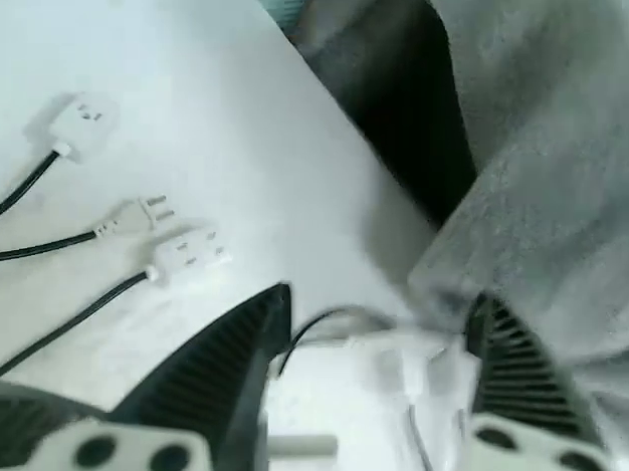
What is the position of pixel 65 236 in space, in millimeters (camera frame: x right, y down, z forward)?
(-152, 1, 279)

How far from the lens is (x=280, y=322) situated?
12.0 cm

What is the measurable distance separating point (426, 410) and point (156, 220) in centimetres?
23.7

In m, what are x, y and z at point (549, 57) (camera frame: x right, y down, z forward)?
(0.155, -0.117, 0.302)

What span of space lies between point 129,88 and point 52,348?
7.59 inches

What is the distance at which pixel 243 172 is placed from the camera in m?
0.35

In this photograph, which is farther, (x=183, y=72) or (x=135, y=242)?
(x=183, y=72)

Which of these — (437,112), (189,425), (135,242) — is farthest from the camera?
(437,112)

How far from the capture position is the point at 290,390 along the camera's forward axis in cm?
30.1

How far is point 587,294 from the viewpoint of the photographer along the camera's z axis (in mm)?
259

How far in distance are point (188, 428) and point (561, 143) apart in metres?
0.28

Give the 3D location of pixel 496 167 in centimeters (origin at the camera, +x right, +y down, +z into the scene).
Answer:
(12.3, -4.6, 30.9)

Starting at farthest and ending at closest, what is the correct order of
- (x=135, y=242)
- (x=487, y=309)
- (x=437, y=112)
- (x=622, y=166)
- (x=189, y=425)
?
(x=437, y=112) > (x=135, y=242) > (x=622, y=166) > (x=487, y=309) > (x=189, y=425)

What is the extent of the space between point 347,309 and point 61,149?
0.23 metres

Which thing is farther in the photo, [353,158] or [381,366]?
[353,158]

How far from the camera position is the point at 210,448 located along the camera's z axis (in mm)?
77

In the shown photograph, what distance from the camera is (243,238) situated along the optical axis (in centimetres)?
33.0

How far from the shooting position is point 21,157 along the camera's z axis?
285mm

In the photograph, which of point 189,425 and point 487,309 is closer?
point 189,425

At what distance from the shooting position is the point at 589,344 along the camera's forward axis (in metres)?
0.26

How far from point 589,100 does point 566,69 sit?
0.096 feet

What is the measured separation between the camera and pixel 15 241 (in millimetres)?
265

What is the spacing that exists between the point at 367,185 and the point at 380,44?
6.65 inches
